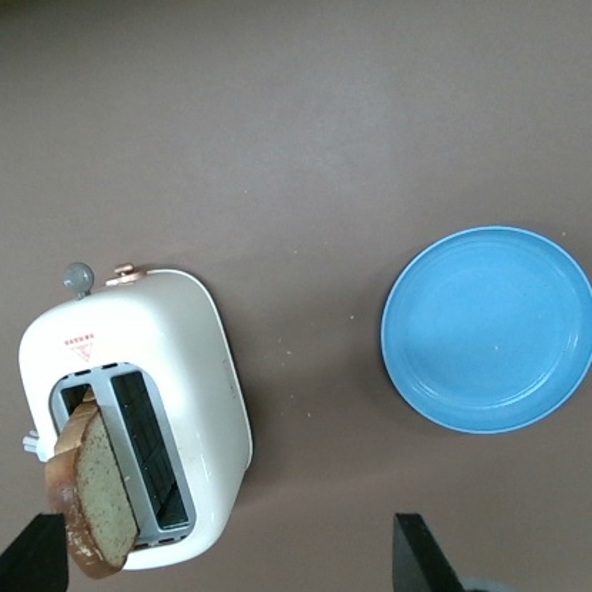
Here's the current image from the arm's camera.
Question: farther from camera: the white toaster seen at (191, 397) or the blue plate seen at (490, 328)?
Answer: the blue plate

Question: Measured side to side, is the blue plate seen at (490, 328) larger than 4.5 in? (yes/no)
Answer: yes

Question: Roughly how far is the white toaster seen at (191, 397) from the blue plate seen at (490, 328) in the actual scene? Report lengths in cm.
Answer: around 30.0 cm

